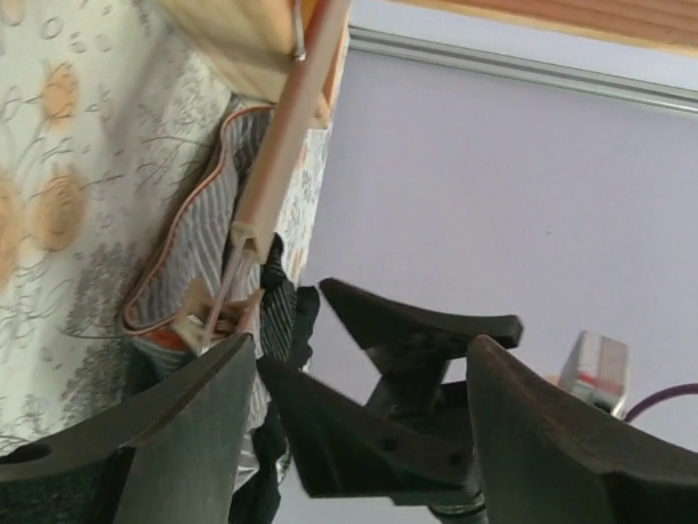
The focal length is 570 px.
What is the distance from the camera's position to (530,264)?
933mm

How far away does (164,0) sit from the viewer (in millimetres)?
228

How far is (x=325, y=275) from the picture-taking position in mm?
937

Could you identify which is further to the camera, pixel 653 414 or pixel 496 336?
pixel 653 414

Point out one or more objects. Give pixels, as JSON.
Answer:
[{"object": "hanger", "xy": [284, 138]}]

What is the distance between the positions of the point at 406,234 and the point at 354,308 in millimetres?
599

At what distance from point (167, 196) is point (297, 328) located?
0.393 meters

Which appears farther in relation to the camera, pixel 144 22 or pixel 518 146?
pixel 518 146

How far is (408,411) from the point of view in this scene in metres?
0.335

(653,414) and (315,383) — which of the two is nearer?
(315,383)

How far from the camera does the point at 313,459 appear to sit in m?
0.306

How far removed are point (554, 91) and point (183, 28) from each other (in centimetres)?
82.9

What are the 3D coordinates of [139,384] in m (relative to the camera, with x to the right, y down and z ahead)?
(-0.109, 0.064, 0.301)

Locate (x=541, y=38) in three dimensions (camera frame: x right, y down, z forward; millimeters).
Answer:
(291, -338, 855)

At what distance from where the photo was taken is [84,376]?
0.240 m

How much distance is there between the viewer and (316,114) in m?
0.391

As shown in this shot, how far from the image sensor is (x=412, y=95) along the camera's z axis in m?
0.956

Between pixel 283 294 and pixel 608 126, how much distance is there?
69.4cm
